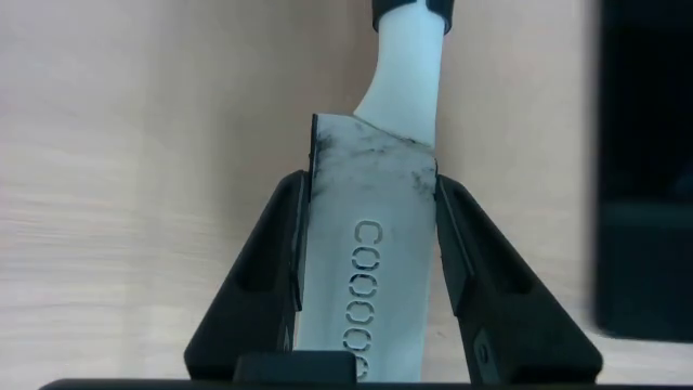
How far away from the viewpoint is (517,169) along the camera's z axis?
0.570 feet

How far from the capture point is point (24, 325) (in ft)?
0.539

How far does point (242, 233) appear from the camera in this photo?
0.169 meters

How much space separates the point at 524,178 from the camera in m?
0.173

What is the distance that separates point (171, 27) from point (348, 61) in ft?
0.304

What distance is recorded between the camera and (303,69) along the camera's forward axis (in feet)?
0.586

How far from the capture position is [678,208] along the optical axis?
0.171m

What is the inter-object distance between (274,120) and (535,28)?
143 mm

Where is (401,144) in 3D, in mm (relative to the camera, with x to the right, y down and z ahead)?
(20, -18, 125)

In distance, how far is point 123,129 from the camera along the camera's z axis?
0.175 metres

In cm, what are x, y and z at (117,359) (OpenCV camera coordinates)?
(-10.5, 7.6, 16.3)

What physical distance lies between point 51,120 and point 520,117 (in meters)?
0.234

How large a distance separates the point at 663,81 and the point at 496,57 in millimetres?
84

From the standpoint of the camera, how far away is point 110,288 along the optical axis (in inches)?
6.55

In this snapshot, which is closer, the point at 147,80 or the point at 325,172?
the point at 325,172

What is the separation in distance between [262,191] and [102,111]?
0.091 metres

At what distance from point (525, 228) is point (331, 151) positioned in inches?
4.26

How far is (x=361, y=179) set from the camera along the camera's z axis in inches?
4.80

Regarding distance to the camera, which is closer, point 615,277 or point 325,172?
point 325,172

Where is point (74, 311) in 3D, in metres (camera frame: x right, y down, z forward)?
(-0.127, 0.055, 0.165)
